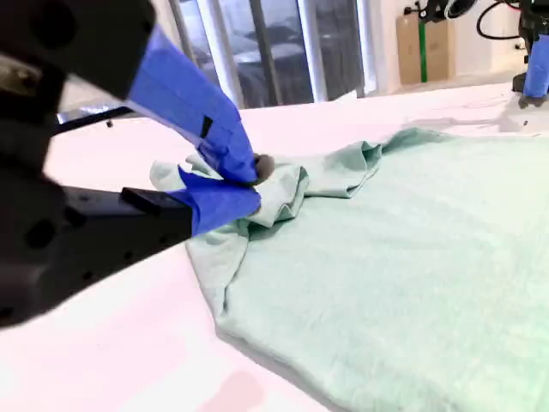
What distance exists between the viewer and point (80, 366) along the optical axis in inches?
6.67

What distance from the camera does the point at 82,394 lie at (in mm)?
153

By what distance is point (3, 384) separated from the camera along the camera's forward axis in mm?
167

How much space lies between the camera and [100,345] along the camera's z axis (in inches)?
7.09
